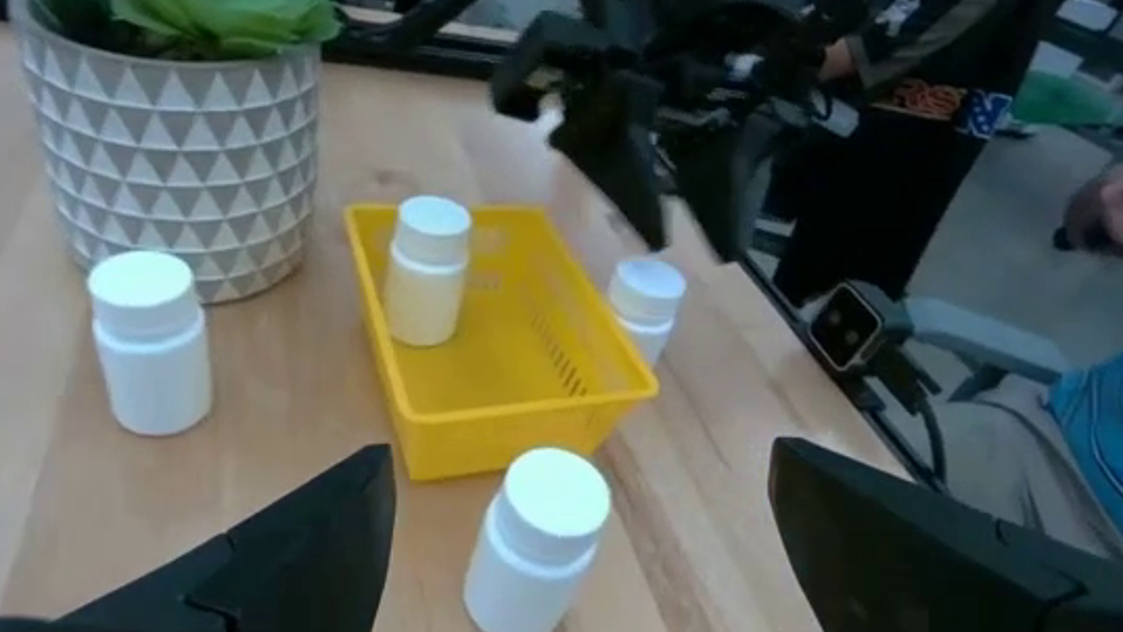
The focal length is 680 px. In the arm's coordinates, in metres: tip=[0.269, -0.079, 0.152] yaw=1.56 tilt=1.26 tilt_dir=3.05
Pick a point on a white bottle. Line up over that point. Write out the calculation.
White bottle: pixel (544, 517)
Going straight down, the gripper lands: below the picture
Error right in the picture ≈ 0.020 m
Error up in the picture ≈ 0.061 m
Picture right, in the arm's axes = (cos(yaw), sin(yaw)) = (cos(1.56), sin(1.56)) = (0.011, 1.000)
Picture up, in the arm's axes = (-sin(yaw), cos(yaw)) = (-1.000, 0.011)
Move = error right × picture right + error up × picture up = 0.020 × (0.011, 1.000) + 0.061 × (-1.000, 0.011) = (-0.061, 0.021) m
Target = tip + move = (0.269, -0.079) + (-0.061, 0.021) = (0.208, -0.058) m
Length of the move = √((-0.061)² + 0.021²) = 0.065 m
Lined up before the move (within 0.02 m)? 0.065 ≥ 0.02, so no
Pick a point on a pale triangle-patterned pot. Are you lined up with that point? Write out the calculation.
Pale triangle-patterned pot: pixel (178, 139)
Going straight down, the gripper lands: below the picture
Error right in the picture ≈ -0.146 m
Error up in the picture ≈ 0.211 m
Picture right, in the arm's axes = (cos(yaw), sin(yaw)) = (cos(1.56), sin(1.56)) = (0.011, 1.000)
Picture up, in the arm's axes = (-sin(yaw), cos(yaw)) = (-1.000, 0.011)
Move = error right × picture right + error up × picture up = -0.146 × (0.011, 1.000) + 0.211 × (-1.000, 0.011) = (-0.213, -0.144) m
Target = tip + move = (0.269, -0.079) + (-0.213, -0.144) = (0.056, -0.223) m
Length of the move = √((-0.213)² + (-0.144)²) = 0.257 m
Lined up (within 0.02 m)? 0.257 ≥ 0.02, so no
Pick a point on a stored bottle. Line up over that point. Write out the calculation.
Stored bottle: pixel (647, 287)
Going straight down, the gripper lands: below the picture
Error right in the picture ≈ 0.075 m
Error up in the picture ≈ 0.201 m
Picture right, in the arm's axes = (cos(yaw), sin(yaw)) = (cos(1.56), sin(1.56)) = (0.011, 1.000)
Picture up, in the arm's axes = (-sin(yaw), cos(yaw)) = (-1.000, 0.011)
Move = error right × picture right + error up × picture up = 0.075 × (0.011, 1.000) + 0.201 × (-1.000, 0.011) = (-0.200, 0.077) m
Target = tip + move = (0.269, -0.079) + (-0.200, 0.077) = (0.069, -0.002) m
Length of the move = √((-0.200)² + 0.077²) = 0.214 m
Lined up before the move (within 0.02 m)? 0.214 ≥ 0.02, so no
